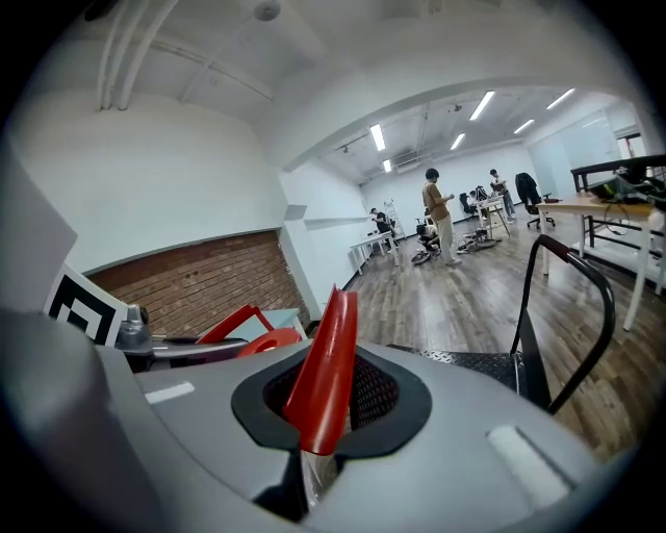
Query: distance camera pixel [215, 218]
Result: 3.6 ft
Query: Give the depth of pixel [309, 172] relative to the camera.
Result: 9.4 ft
Query: From the viewpoint of this shot, is pixel [430, 253] under 13 ft away? Return a boolean.
Result: true
Query: Tell me the depth offset from pixel [271, 238] to pixel [396, 124].
Result: 4.3 ft
